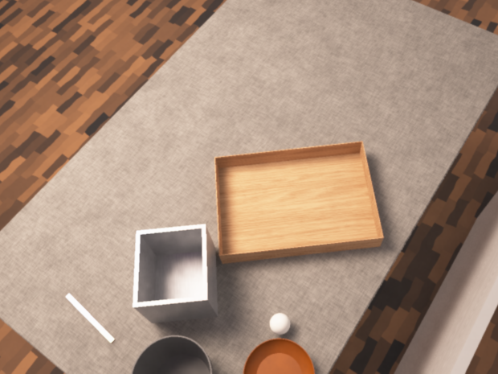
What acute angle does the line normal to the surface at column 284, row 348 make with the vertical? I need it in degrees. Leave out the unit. 39
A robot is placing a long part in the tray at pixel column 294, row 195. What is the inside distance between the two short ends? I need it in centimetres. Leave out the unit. 33.4
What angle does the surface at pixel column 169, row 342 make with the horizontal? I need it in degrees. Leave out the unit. 85
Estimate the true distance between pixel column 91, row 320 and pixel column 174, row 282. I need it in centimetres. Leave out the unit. 17.8
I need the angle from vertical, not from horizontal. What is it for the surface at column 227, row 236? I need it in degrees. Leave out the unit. 90
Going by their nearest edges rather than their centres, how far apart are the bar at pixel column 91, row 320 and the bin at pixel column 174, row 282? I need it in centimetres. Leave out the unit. 7.6
